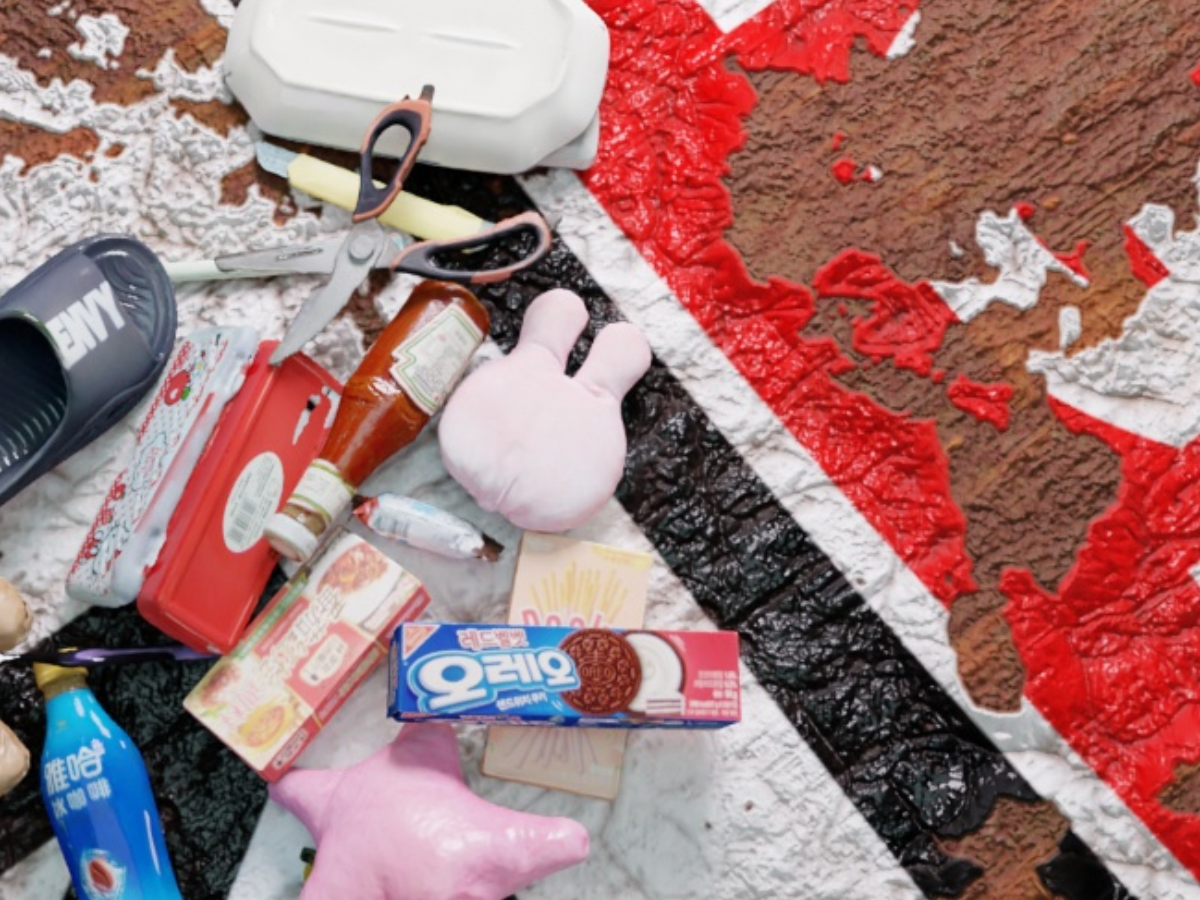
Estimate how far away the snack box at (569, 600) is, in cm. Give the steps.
Opposite edges: (591, 541), (548, 789)
Real size across the view ~ 15.8 cm
Apparent size = sqrt((591 - 548)**2 + (789 - 541)**2) = 252 px
Focal length ~ 1700 px
Depth = focal length * real size / apparent size = 1700 * 15.8 / 252 = 106.6 cm
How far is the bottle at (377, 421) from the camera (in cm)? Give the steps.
Opposite edges: (468, 289), (280, 554)
Real size across the view ~ 20.7 cm
Apparent size = sqrt((468 - 280)**2 + (554 - 289)**2) = 325 px
Depth = focal length * real size / apparent size = 1700 * 20.7 / 325 = 108.3 cm
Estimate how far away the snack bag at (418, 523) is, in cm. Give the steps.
Opposite edges: (354, 506), (502, 550)
Real size across the view ~ 9.8 cm
Apparent size = sqrt((502 - 354)**2 + (550 - 506)**2) = 154 px
Depth = focal length * real size / apparent size = 1700 * 9.8 / 154 = 108.2 cm
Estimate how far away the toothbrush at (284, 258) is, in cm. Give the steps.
Opposite edges: (165, 269), (404, 243)
Real size across the view ~ 16.2 cm
Apparent size = sqrt((404 - 165)**2 + (269 - 243)**2) = 240 px
Depth = focal length * real size / apparent size = 1700 * 16.2 / 240 = 114.8 cm
